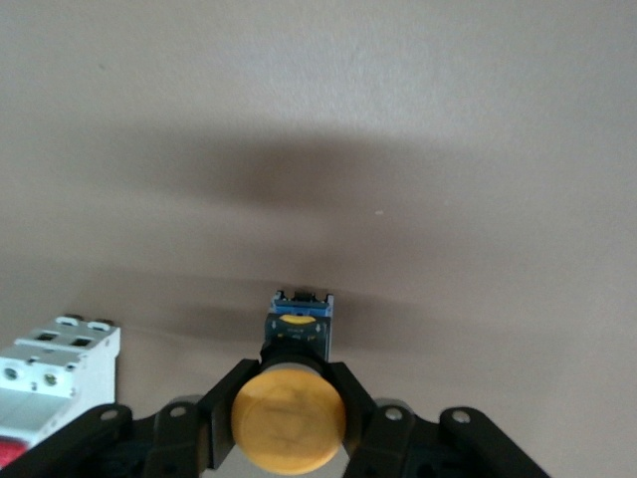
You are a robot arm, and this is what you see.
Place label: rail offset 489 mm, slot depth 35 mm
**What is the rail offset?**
489 mm

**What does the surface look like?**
It is a plain, light greyish-beige surface with soft shadows on it.

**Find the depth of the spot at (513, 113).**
Around 18.0 centimetres.

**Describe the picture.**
A black gripper with a round yellow-orange part in front holds a small blue and black object above a plain pale surface, with a white device with a red part at the lower left.

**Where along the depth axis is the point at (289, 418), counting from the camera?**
Around 12.7 centimetres.

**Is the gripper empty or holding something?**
It appears to be holding a small blue and black object.

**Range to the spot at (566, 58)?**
Around 17.3 centimetres.

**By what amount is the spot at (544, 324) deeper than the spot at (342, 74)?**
Around 3.4 centimetres.

